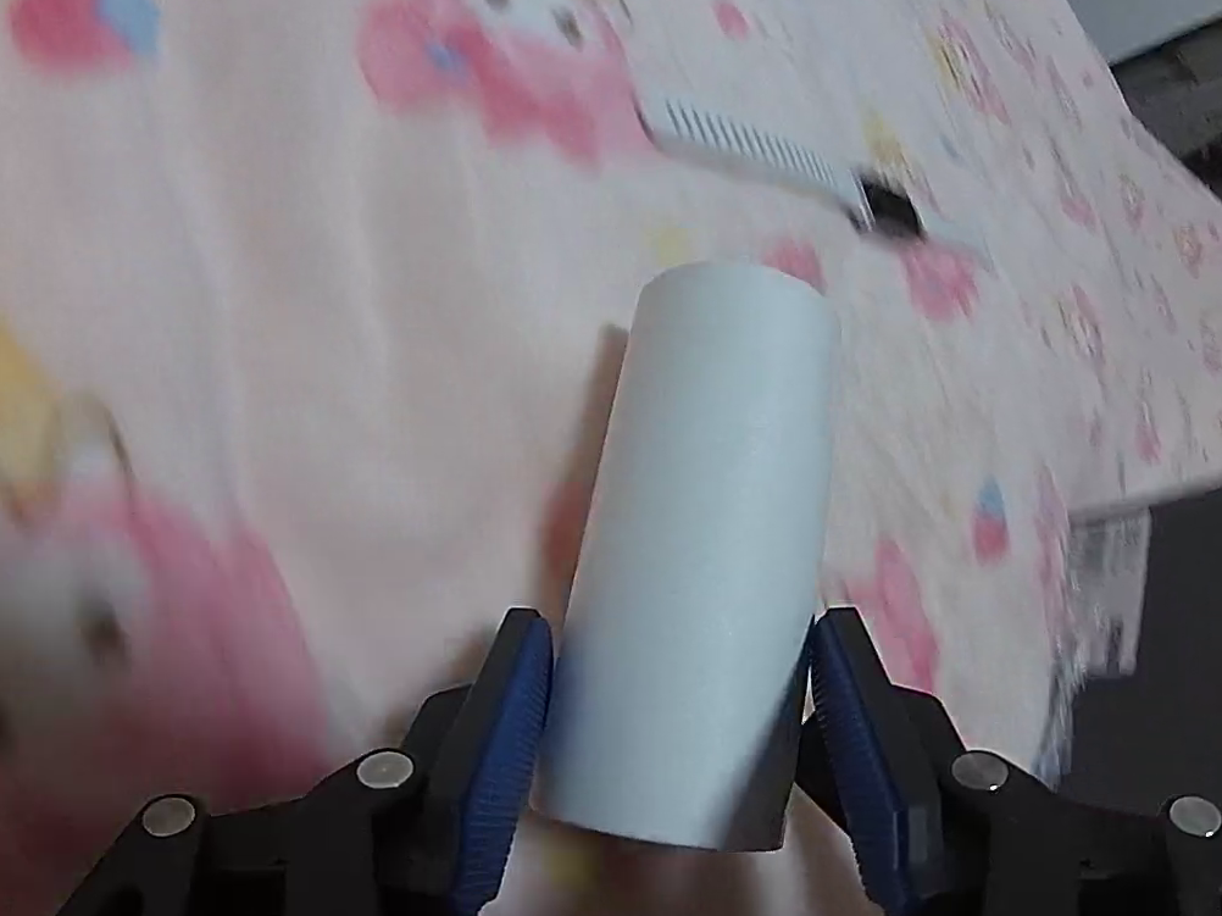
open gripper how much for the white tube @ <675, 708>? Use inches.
That'd be about 1.5 in.
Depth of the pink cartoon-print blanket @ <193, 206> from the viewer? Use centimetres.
The camera is 9.8 cm from the pink cartoon-print blanket @ <193, 206>.
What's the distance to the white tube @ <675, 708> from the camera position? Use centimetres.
Estimated at 10.8 cm.
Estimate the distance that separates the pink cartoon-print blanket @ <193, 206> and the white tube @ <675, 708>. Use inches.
Looks like 4.3 in.
